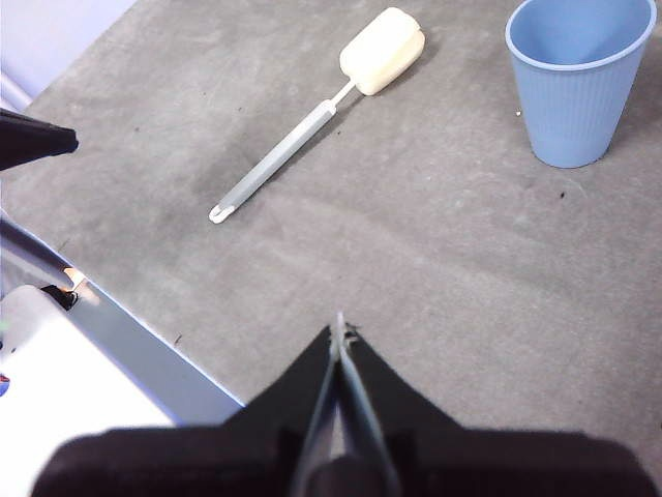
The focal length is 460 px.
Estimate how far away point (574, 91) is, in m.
0.28
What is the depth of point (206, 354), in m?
0.38
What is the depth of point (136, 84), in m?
0.64
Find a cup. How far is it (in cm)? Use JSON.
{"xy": [578, 76], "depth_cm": 27.1}
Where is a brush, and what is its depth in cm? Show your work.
Location: (316, 125)
Endpoints: (213, 221), (414, 20)
Apparent size = √((414 − 213)² + (221 − 20)²) = 284 px
Physical size ≈ 27.1 cm
Distance = focal length × physical size ÷ apparent size = 460 × 27.1 ÷ 284 = 43.9 cm
